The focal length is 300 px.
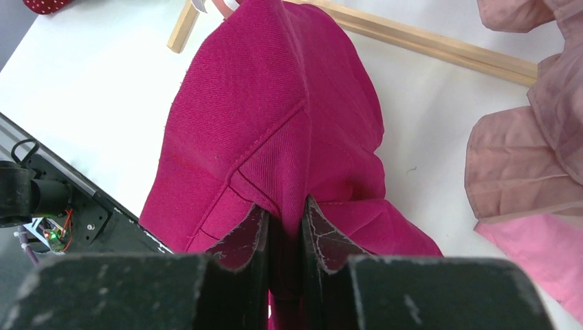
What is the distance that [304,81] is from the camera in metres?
0.11

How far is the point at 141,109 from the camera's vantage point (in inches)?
20.45

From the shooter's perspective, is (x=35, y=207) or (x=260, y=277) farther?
(x=35, y=207)

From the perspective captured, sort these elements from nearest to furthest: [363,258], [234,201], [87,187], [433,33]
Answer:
[363,258], [234,201], [433,33], [87,187]

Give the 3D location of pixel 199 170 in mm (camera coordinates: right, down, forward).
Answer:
(-41, 2, 134)

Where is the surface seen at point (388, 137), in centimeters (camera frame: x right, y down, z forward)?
(15.0, -4.4, 45.4)

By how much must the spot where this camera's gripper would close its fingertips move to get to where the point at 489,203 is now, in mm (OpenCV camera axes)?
(168, 15, 96)

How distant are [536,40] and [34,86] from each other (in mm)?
858

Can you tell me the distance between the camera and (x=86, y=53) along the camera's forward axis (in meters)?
0.55

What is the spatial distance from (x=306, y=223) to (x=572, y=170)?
0.19 m

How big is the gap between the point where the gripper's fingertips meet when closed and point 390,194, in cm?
33.3

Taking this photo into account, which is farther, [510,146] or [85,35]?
[85,35]

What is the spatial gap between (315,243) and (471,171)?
0.23 m

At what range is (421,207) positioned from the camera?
1.433 feet

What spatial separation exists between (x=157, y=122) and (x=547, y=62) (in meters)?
0.52

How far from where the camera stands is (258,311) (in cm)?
6.9

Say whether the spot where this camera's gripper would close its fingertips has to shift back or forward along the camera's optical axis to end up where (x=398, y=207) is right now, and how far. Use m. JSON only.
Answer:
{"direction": "forward", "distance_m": 0.292}

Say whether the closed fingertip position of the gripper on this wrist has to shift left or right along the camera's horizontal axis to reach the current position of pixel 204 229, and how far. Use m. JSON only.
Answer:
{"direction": "left", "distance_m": 0.041}

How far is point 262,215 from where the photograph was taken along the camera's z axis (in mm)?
111

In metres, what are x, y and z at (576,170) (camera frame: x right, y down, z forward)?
(0.175, 0.002, 0.180)

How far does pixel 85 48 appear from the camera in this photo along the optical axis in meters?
0.55

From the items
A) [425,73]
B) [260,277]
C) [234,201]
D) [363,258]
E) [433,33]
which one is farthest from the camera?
[425,73]

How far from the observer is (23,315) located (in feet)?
0.10

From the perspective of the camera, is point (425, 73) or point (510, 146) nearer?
point (510, 146)

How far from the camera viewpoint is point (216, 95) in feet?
0.36

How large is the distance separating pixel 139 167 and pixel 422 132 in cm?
46.5
